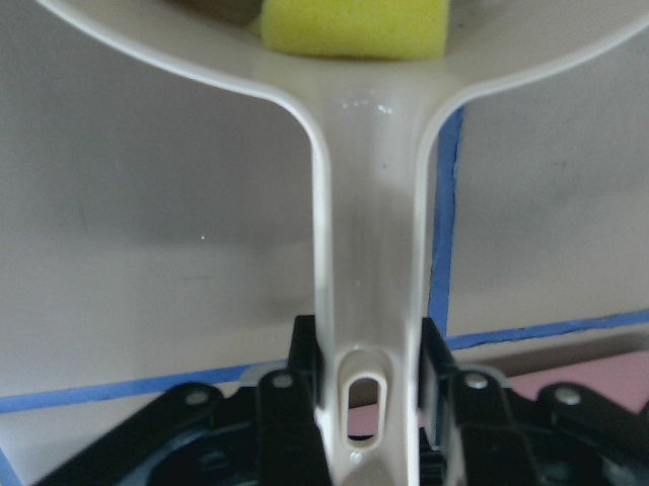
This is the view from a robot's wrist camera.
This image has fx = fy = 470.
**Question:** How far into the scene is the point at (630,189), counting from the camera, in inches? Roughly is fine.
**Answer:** about 9 in

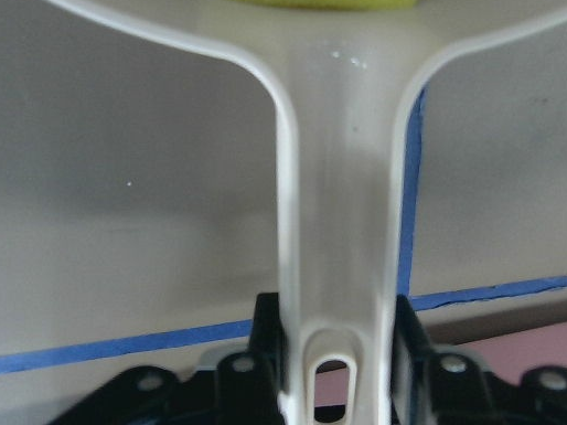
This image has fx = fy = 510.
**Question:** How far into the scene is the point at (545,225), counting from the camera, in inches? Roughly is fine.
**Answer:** about 9 in

